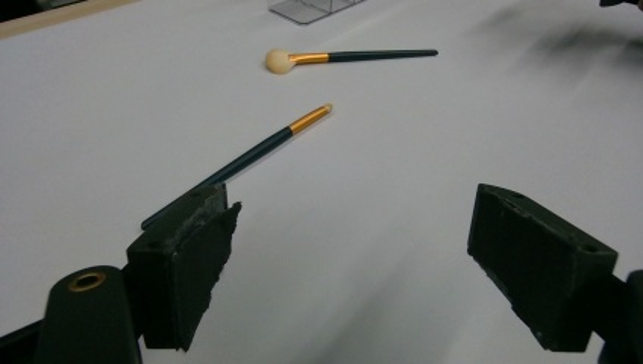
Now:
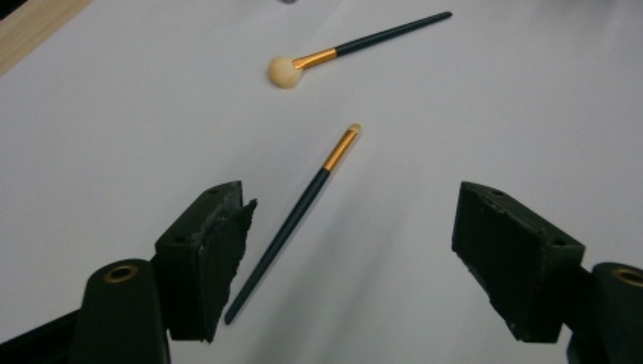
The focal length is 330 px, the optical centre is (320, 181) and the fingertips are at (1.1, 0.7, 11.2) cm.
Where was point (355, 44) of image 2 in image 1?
[347, 55]
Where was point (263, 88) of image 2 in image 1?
[257, 73]
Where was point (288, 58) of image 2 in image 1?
[285, 51]
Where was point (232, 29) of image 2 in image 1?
[247, 33]
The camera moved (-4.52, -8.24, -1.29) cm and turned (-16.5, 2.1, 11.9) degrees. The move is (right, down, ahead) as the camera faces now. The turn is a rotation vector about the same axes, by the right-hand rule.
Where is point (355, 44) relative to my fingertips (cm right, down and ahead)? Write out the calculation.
In image 1: (347, 55)
Lens distortion: small
With the camera's turn undone = (347, 55) rotated by (16.5, -2.1, -11.9) degrees = (296, -73)
Disparity in y = -73 - 44 = -117 px
Pixels from centre = -73 - 181 = -254 px
Depth = (focal length * move down - pixels from centre * move ahead) / disparity = (330 * (-8.24) - (-254) * (-1.29)) / (-117) = (-2719.2 - 327.66) / (-117) = -3046.86 / (-117) = 26.0 cm
Right of the camera = (x - centre x) * depth / focal length = (355 - 320) * 26.0 / 330 = 2.8 cm
Down from the camera = (y - centre y) * depth / focal length = (44 - 181) * 26.0 / 330 = -10.8 cm
From the fingertips = (right, down, depth) - fingertips = (2.8, -10.8, 26.0) - (1.1, 0.7, 11.2) = (1.7, -11.5, 14.8) cm
Between the fingers? no
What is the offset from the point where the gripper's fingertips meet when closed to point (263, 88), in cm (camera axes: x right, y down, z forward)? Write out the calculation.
In image 1: (257, 73)
Lens distortion: small
With the camera's turn undone = (257, 73) rotated by (16.5, -2.1, -11.9) degrees = (199, -27)
Disparity in y = -27 - 88 = -115 px
Pixels from centre = -27 - 181 = -208 px
Depth = (focal length * move down - pixels from centre * move ahead) / disparity = (330 * (-8.24) - (-208) * (-1.29)) / (-115) = (-2719.2 - 268.32) / (-115) = -2987.52 / (-115) = 26.0 cm
Right of the camera = (x - centre x) * depth / focal length = (263 - 320) * 26.0 / 330 = -4.5 cm
Down from the camera = (y - centre y) * depth / focal length = (88 - 181) * 26.0 / 330 = -7.3 cm
From the fingertips = (right, down, depth) - fingertips = (-4.5, -7.3, 26.0) - (1.1, 0.7, 11.2) = (-5.6, -8.0, 14.8) cm
Between the fingers? no
